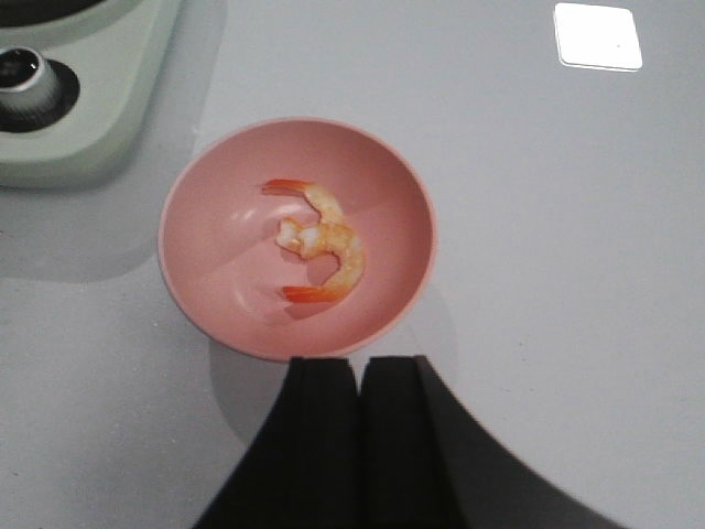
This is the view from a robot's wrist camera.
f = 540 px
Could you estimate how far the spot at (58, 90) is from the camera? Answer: Around 29.2 centimeters.
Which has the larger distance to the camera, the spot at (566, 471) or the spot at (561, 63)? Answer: The spot at (561, 63).
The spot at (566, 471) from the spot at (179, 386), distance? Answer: Around 20.7 centimeters.
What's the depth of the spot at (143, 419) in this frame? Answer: Around 28.0 centimeters.
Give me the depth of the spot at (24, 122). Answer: Around 28.4 centimeters.
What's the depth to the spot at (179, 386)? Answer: Around 28.8 centimeters.
